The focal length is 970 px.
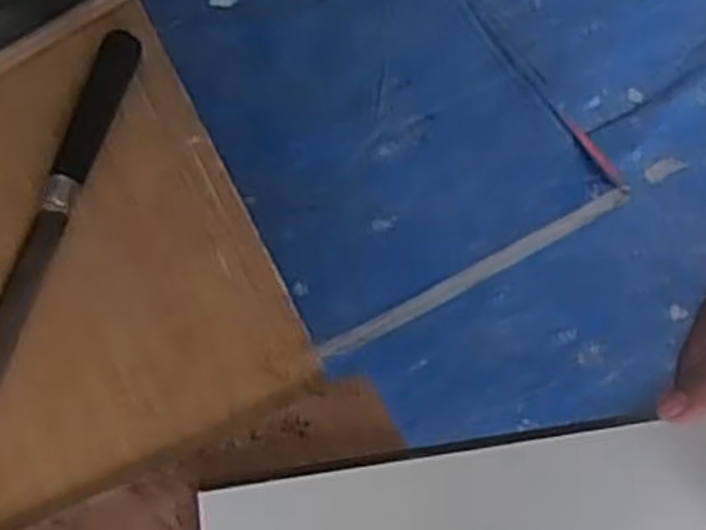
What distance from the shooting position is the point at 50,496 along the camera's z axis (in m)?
0.516

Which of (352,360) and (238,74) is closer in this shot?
(352,360)

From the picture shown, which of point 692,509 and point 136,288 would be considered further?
point 136,288

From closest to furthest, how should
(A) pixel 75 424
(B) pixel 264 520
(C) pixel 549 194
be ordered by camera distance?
(B) pixel 264 520 < (A) pixel 75 424 < (C) pixel 549 194

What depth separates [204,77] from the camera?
4.575ft

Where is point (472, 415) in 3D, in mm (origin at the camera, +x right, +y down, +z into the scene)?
(143, 180, 1156)

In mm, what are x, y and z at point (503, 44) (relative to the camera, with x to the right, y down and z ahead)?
(227, -330, 1456)

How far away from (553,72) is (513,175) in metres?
0.190

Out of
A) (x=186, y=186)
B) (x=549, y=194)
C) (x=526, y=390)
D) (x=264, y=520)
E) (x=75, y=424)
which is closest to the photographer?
(x=264, y=520)

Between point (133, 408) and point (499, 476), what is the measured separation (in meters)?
0.203

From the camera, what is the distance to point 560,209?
51.72 inches

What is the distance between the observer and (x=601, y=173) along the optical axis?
1.341 metres

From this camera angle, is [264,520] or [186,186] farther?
[186,186]

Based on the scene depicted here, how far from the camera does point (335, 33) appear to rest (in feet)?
4.790

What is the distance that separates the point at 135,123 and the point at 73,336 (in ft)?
0.481

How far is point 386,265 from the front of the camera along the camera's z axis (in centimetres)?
127.0

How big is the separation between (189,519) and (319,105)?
97.1cm

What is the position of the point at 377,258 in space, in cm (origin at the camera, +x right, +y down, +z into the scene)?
(3.3, -0.8, 127.6)

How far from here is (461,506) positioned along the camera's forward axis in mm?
485

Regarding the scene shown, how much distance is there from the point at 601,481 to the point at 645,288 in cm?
82.0

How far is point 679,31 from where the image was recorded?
1.449 m

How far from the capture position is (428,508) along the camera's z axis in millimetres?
484

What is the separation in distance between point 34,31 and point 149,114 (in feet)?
0.310
